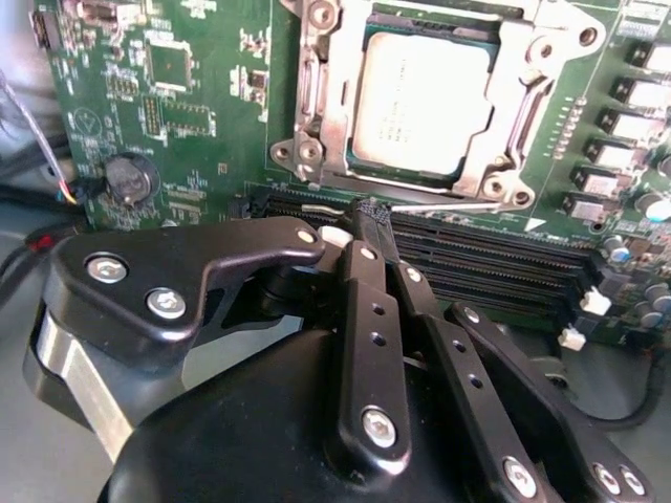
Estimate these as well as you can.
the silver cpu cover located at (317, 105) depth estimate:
15 cm
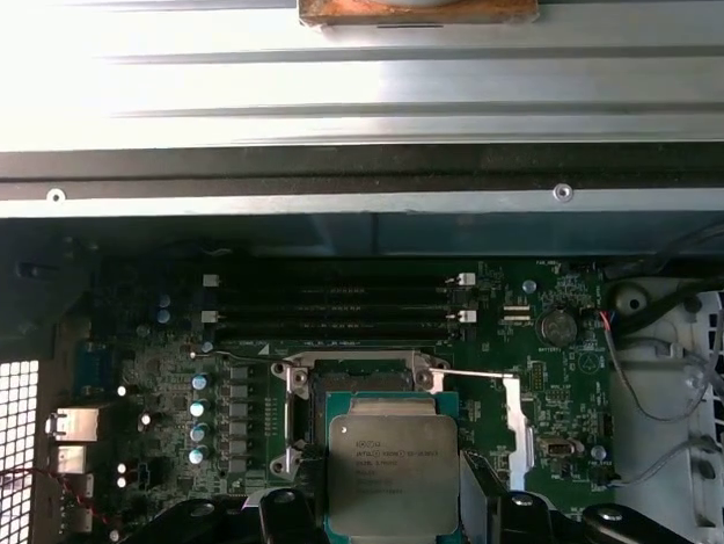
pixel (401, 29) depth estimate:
31 cm
